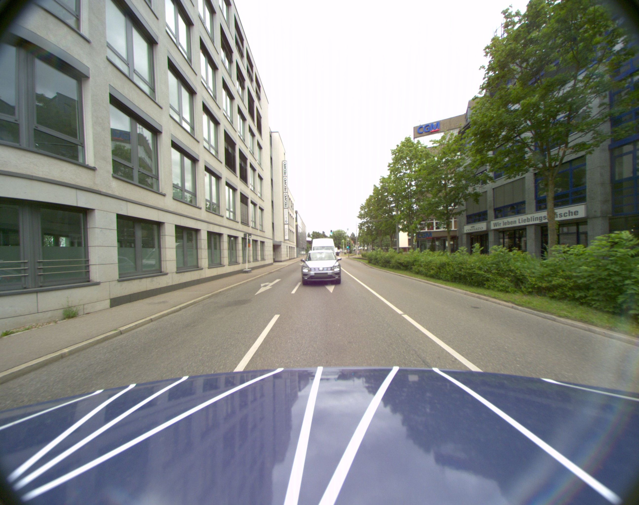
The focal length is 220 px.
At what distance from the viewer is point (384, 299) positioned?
7524mm

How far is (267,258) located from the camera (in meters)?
25.4

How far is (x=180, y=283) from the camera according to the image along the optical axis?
971cm

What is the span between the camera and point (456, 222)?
112ft

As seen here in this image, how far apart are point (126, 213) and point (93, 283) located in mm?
2316

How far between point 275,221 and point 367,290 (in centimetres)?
2853

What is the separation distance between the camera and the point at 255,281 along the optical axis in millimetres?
13644

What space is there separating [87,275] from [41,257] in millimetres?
952

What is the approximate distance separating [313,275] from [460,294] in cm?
559

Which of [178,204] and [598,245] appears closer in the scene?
[598,245]

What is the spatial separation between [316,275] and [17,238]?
8.27 m

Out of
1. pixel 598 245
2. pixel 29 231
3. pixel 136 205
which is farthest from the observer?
pixel 136 205

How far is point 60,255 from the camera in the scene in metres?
5.56

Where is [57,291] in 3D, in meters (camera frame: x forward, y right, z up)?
(5.45, -6.39, -0.89)

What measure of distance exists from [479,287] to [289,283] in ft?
27.7

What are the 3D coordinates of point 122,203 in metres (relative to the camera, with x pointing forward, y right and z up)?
(6.91, -6.10, 1.58)

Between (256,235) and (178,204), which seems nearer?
(178,204)

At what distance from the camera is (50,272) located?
5.40 m

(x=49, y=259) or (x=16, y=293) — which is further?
(x=49, y=259)

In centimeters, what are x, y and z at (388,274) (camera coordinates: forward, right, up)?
(1588, 483, -139)

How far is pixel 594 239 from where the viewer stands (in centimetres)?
1265

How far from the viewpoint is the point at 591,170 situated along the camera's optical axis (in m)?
12.7

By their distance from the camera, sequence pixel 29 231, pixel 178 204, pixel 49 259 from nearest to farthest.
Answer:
1. pixel 29 231
2. pixel 49 259
3. pixel 178 204
